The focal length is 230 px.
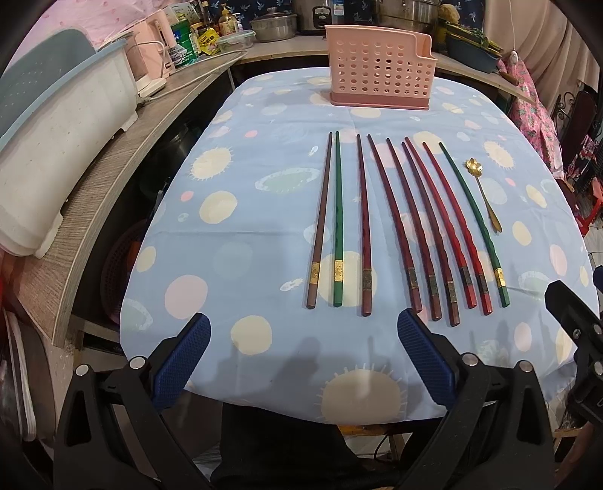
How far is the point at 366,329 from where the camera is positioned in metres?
0.170

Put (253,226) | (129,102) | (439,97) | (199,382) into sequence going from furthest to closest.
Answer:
(439,97)
(129,102)
(253,226)
(199,382)

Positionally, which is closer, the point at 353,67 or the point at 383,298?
the point at 383,298

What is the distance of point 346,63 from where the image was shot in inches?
10.94

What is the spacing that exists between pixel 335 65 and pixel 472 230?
12.24 inches

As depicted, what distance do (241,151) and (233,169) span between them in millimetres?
39

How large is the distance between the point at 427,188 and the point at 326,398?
23.8cm

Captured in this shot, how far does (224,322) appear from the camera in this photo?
7.31 inches

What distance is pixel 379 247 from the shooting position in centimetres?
20.6

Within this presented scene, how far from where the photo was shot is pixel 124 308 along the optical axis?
0.201 metres

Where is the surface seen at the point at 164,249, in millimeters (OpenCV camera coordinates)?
(-158, 6, 232)

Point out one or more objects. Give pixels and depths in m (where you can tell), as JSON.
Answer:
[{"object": "tablecloth", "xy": [264, 151], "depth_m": 0.295}, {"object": "white dish rack", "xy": [64, 124]}, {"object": "pink holder", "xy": [380, 68], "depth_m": 0.274}, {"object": "small gold spoon", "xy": [484, 196], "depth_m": 0.220}, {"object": "wooden counter", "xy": [113, 181], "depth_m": 0.219}]

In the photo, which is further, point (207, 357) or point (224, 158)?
point (224, 158)

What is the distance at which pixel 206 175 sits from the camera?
286 mm

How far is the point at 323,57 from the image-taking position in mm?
514

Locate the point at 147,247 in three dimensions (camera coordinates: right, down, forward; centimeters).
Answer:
(-19.0, 0.4, 23.8)

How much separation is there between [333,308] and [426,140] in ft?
0.891

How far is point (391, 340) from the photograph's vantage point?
16.3 centimetres
